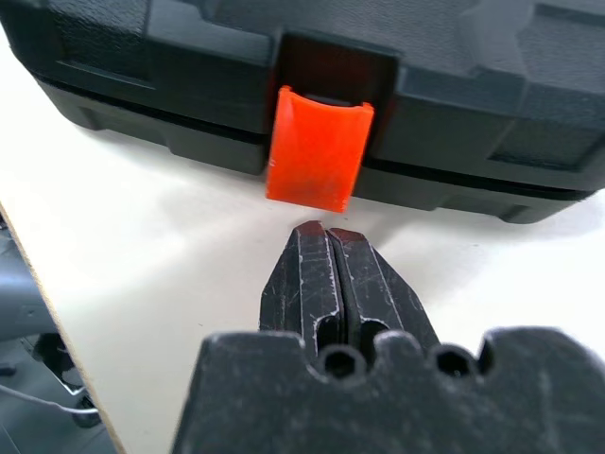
Input: Which object, the point at (x=218, y=174) or the latch at (x=317, y=148), has more distance to the camera? Reply in plain English.
Output: The point at (x=218, y=174) is the more distant one.
Input: The point at (x=112, y=20) or the point at (x=142, y=252), which one's closer? Reply in plain English.
Output: I'd say the point at (x=112, y=20).
Input: What's the depth of the point at (x=137, y=144) in this frame? Reply in plain English.
Output: Roughly 14.9cm from the viewpoint.
